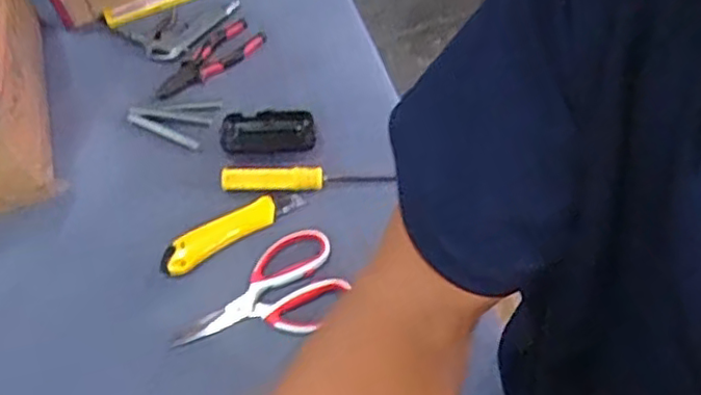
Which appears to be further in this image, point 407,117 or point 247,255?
point 247,255

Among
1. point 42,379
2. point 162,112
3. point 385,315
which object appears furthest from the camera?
point 162,112

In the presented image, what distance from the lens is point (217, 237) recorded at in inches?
28.96

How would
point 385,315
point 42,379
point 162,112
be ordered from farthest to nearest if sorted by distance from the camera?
1. point 162,112
2. point 42,379
3. point 385,315

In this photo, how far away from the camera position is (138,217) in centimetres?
74.0

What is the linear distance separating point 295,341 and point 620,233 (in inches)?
18.30

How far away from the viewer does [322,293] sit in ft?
2.314

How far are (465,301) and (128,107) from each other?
2.039 ft

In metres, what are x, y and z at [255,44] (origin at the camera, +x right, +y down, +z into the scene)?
(-0.124, -0.200, 0.879)

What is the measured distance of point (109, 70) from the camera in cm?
86.8

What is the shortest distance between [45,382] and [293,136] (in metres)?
0.377

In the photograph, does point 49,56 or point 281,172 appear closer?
point 281,172

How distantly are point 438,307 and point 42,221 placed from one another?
57.3 centimetres

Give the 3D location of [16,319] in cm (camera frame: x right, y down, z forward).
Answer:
(-34.3, 12.5, 69.0)

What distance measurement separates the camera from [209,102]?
2.742ft

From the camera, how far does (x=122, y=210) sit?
74.2cm

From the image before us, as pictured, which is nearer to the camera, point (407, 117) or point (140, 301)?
point (407, 117)

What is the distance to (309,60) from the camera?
0.857 meters

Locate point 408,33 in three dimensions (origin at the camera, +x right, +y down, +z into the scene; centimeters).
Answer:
(16.1, -45.7, 188.0)

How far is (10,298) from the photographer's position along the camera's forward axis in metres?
0.694

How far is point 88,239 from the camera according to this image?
2.401 feet

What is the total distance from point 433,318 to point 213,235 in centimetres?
45.4

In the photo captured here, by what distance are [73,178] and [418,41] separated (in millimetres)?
1317
